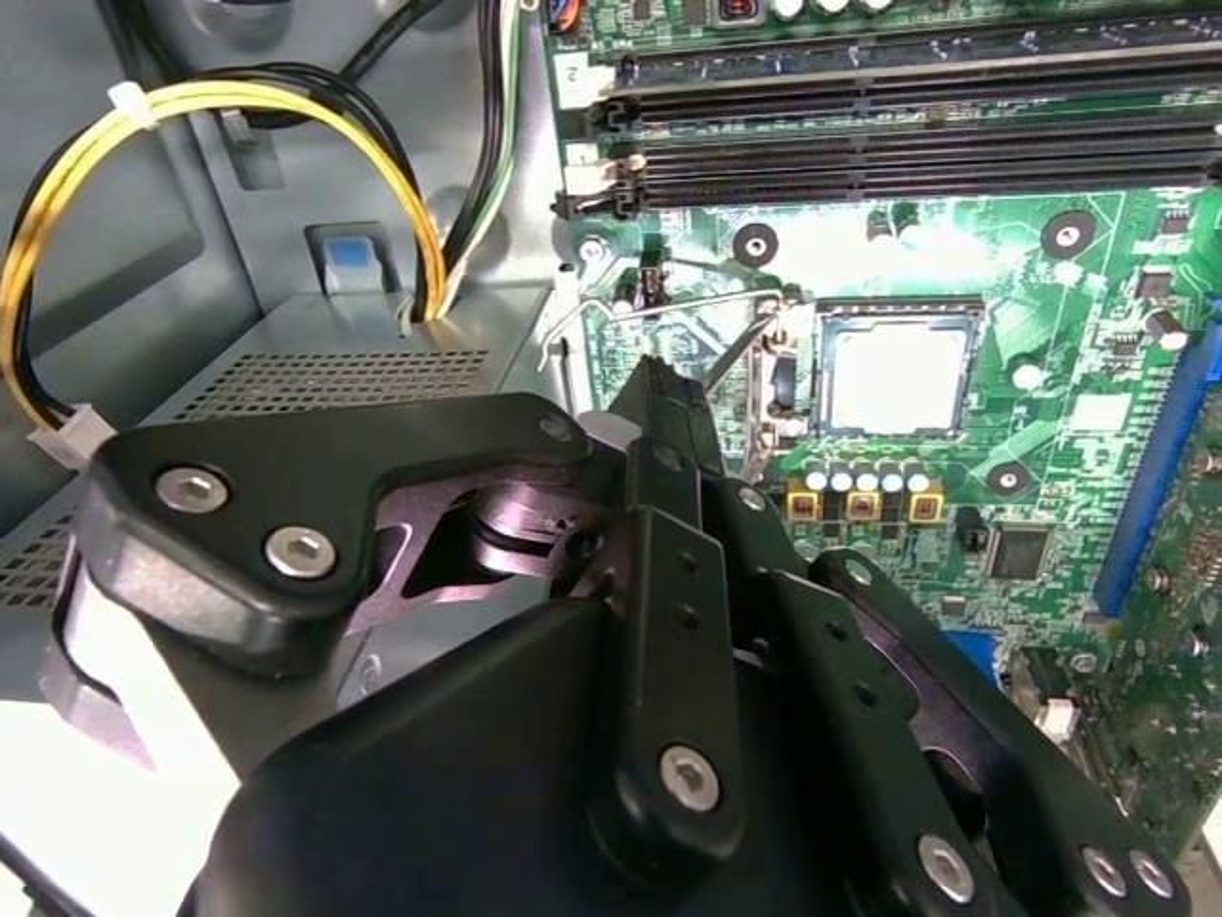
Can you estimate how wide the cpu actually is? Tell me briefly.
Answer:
I'd put it at 3.9 cm.
